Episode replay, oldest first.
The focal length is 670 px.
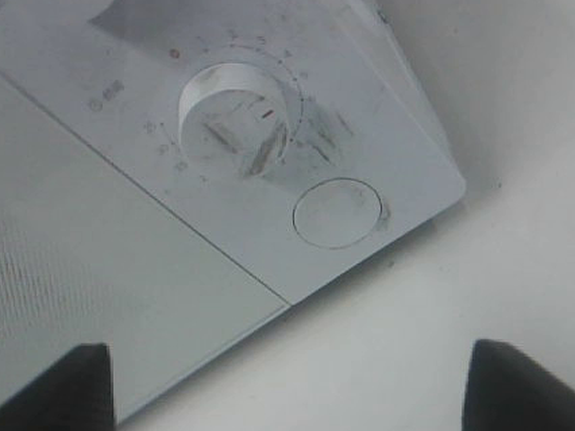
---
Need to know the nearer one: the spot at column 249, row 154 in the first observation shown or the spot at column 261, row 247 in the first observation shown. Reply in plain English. Measured from the camera, the closer of the spot at column 249, row 154 in the first observation shown and the spot at column 261, row 247 in the first observation shown is the spot at column 249, row 154 in the first observation shown.
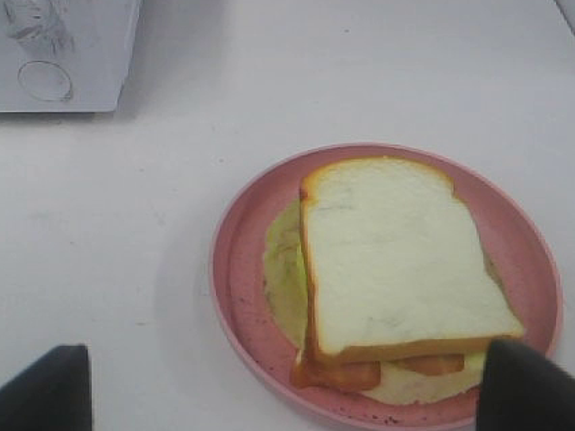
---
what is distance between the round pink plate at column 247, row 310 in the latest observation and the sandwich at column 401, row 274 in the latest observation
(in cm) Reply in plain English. Going straight from the round pink plate at column 247, row 310 in the latest observation to the sandwich at column 401, row 274 in the latest observation covers 9.7 cm.
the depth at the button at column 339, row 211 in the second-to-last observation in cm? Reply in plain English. The camera depth at the button at column 339, row 211 in the second-to-last observation is 26.5 cm.
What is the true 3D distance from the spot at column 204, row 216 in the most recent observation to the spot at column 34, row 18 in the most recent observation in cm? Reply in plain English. The Euclidean distance from the spot at column 204, row 216 in the most recent observation to the spot at column 34, row 18 in the most recent observation measures 16.6 cm.
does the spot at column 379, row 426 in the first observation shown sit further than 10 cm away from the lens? Yes.
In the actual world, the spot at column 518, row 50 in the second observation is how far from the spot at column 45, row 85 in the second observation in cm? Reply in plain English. Taking depth into account, the spot at column 518, row 50 in the second observation and the spot at column 45, row 85 in the second observation are 40.0 cm apart.
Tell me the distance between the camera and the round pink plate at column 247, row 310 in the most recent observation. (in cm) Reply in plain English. Looking through the camera, the round pink plate at column 247, row 310 in the most recent observation is about 40.9 cm away.
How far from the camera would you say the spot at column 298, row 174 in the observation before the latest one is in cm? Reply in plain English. From the lens, the spot at column 298, row 174 in the observation before the latest one is about 25.2 cm away.
